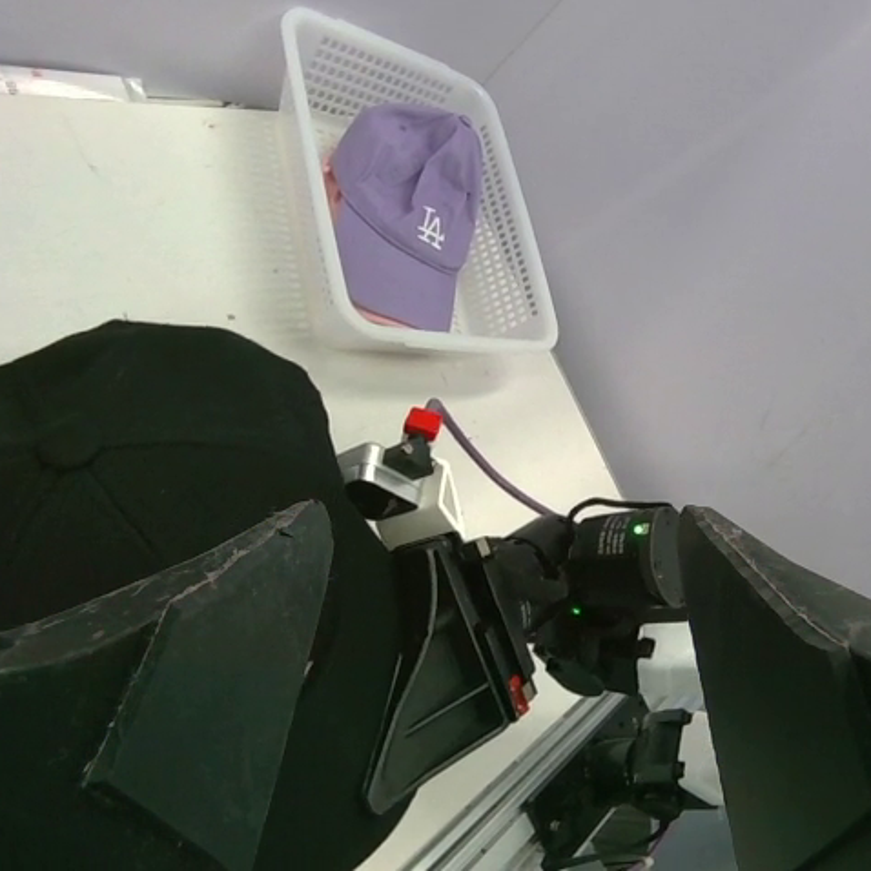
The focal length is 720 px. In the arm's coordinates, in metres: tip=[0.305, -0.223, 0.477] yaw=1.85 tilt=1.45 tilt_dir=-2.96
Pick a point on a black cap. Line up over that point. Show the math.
Black cap: pixel (126, 447)
Where the gripper would land: (40, 739)
Gap right in the picture ≈ -0.054 m (measured parallel to the ground, though from here the point appears right of the landing spot)
Gap up in the picture ≈ 0.050 m
Picture right, in the arm's axes = (cos(yaw), sin(yaw)) = (cos(1.85), sin(1.85)) = (-0.276, 0.961)
Picture up, in the arm's axes = (-sin(yaw), cos(yaw)) = (-0.961, -0.276)
Move = gap right * picture right + gap up * picture up = -0.054 * (-0.276, 0.961) + 0.050 * (-0.961, -0.276) = (-0.033, -0.066) m
Target = tip + move = (0.305, -0.223) + (-0.033, -0.066) = (0.272, -0.289) m
Distance to move = sqrt((-0.033)^2 + (-0.066)^2) = 0.074 m
Lined up before the move (within 0.02 m)? 0.074 >= 0.02, so no
